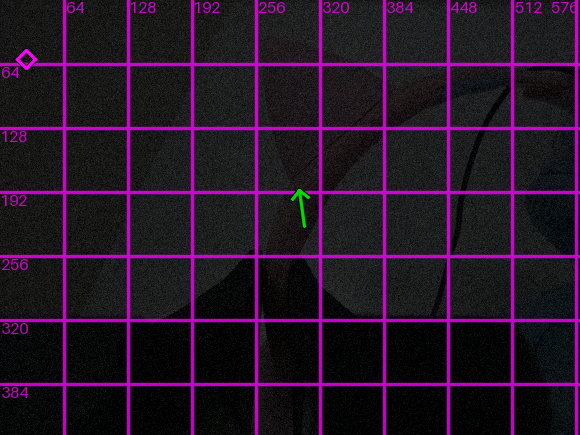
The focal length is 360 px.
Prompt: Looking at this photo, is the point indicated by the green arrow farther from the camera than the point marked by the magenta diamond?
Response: No.

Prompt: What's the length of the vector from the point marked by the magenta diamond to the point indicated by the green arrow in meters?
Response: 0.386 meters.

